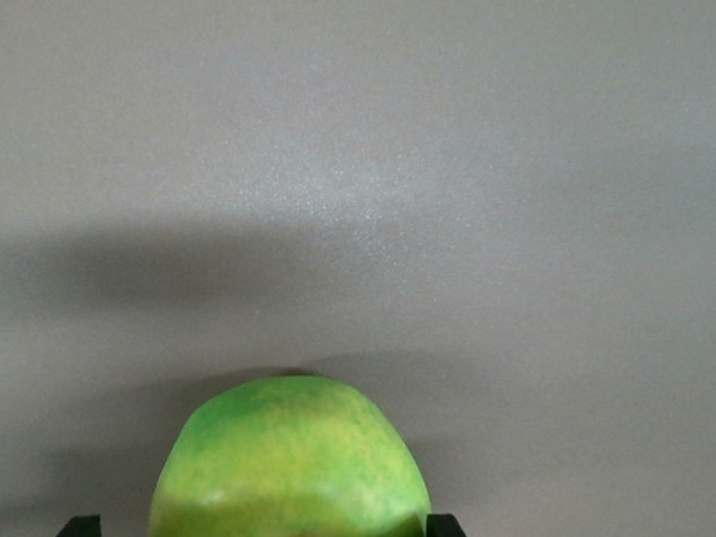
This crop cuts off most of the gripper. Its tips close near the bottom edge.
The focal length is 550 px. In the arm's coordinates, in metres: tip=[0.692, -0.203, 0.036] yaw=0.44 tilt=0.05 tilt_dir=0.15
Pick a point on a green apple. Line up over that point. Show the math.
Green apple: at (290, 506)
Going straight down, the gripper lands at: (263, 524)
Gap right in the picture ≈ 0.007 m
Gap up in the picture ≈ 0.018 m
Picture right, in the arm's axes = (cos(yaw), sin(yaw)) = (cos(0.44), sin(0.44)) = (0.905, 0.426)
Picture up, in the arm's axes = (-sin(yaw), cos(yaw)) = (-0.426, 0.905)
Move = gap right · picture right + gap up · picture up = 0.007 · (0.905, 0.426) + 0.018 · (-0.426, 0.905) = (-0.001, 0.019) m
Goal = tip + move = (0.692, -0.203) + (-0.001, 0.019) = (0.691, -0.184) m
Length of the move = √((-0.001)² + 0.019²) = 0.019 m
Lined up before moving (within 0.02 m)? 0.019 < 0.02, so yes
